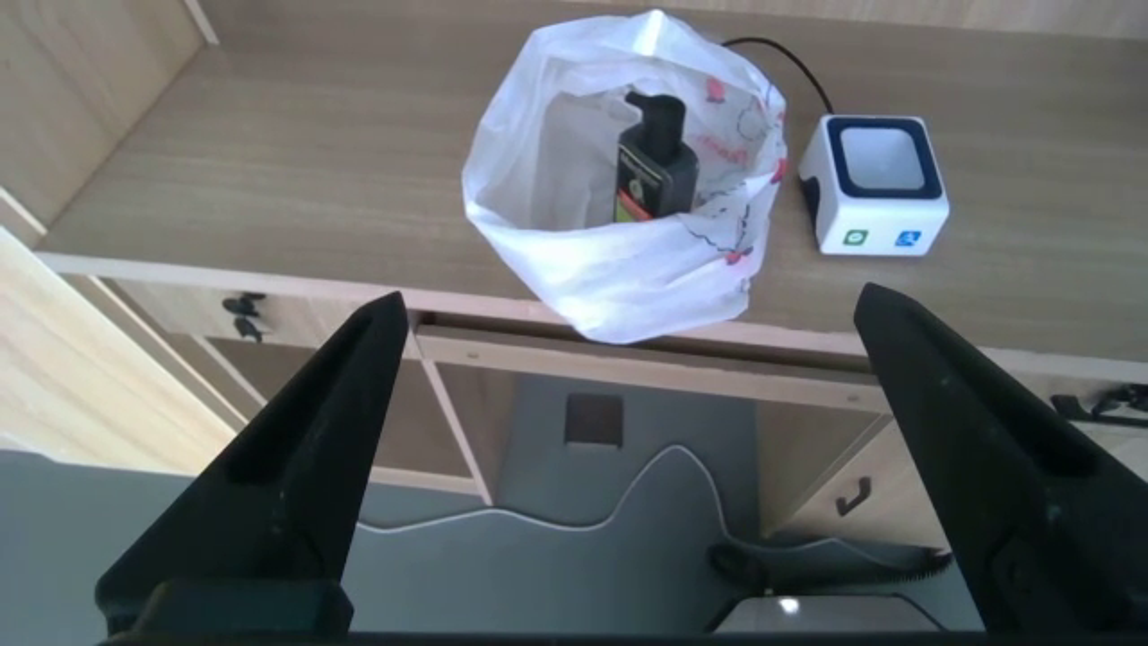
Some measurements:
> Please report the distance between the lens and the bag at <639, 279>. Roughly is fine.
Approx. 42 cm.
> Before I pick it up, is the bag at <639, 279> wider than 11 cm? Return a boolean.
True
